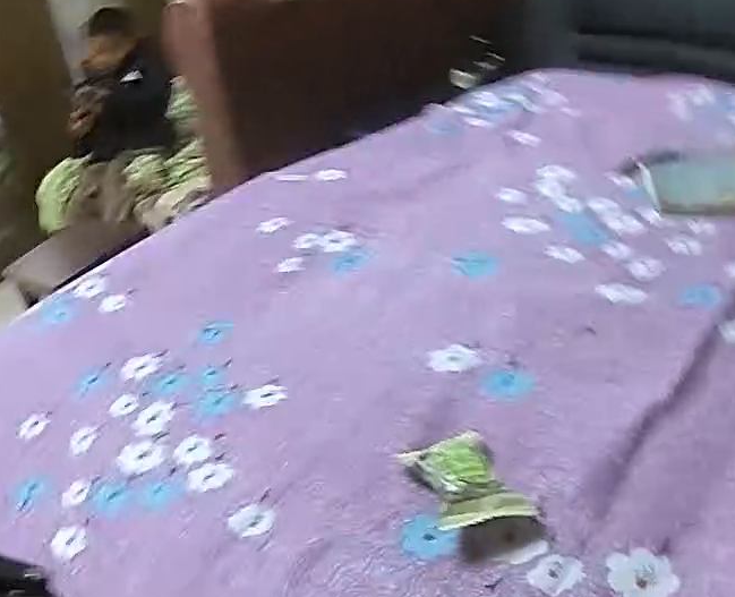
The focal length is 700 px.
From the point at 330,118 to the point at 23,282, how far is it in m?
0.81

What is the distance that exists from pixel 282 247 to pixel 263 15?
109.6 cm

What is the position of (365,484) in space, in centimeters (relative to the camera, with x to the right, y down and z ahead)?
(-0.1, 7.4, 27.3)

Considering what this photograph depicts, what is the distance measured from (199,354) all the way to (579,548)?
247 mm

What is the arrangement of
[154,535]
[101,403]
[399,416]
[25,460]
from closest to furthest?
1. [154,535]
2. [399,416]
3. [25,460]
4. [101,403]

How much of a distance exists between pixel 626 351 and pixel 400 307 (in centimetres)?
12.9

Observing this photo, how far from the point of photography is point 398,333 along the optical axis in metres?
0.36

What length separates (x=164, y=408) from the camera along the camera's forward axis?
35.4cm

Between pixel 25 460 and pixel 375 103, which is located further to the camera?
pixel 375 103

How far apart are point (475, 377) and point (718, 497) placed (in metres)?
0.13

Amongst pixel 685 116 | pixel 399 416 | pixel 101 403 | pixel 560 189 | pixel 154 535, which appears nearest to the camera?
pixel 154 535

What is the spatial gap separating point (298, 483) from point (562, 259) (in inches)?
8.09

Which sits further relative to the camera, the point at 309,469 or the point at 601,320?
the point at 601,320

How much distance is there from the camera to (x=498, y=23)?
174.4 centimetres

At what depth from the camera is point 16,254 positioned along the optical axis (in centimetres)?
301.8

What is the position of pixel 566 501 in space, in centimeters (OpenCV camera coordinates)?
(7.3, 7.4, 24.1)

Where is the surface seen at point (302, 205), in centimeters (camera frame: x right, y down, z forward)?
(-5.0, -7.2, 53.2)

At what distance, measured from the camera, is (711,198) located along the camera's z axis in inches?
16.48

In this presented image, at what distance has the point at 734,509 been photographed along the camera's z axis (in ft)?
0.70

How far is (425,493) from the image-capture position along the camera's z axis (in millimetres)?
261

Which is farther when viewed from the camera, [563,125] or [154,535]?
[563,125]

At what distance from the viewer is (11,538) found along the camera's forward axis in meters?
0.29

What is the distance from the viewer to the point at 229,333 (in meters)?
0.40
